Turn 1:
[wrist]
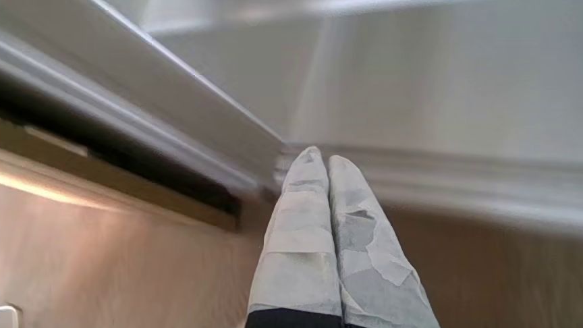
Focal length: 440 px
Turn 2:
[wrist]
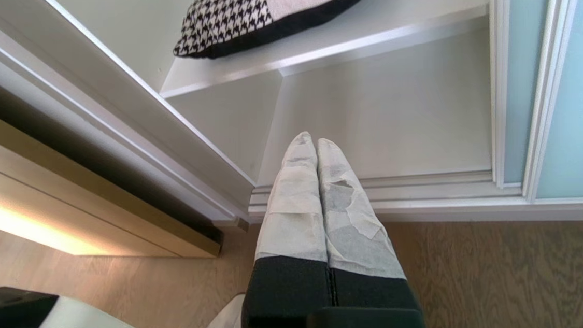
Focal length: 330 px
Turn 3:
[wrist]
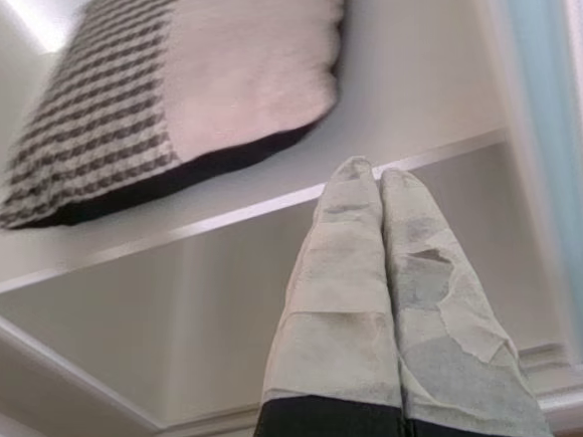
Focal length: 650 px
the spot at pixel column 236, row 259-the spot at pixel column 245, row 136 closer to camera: The spot at pixel column 245, row 136
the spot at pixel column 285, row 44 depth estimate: 63.1cm
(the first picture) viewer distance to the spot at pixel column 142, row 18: 66.4cm
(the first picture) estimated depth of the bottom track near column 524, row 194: 74.5cm
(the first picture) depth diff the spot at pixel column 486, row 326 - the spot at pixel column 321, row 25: -30.2cm
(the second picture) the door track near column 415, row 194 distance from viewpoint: 86.3cm
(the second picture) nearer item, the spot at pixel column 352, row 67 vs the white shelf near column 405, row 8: The white shelf near column 405, row 8
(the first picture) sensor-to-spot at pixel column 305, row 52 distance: 103.4cm
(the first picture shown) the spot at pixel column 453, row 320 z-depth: 79.6cm
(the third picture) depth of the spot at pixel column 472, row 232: 109.2cm
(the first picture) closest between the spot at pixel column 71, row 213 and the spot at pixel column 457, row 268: The spot at pixel column 457, row 268
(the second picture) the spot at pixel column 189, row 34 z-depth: 65.6cm
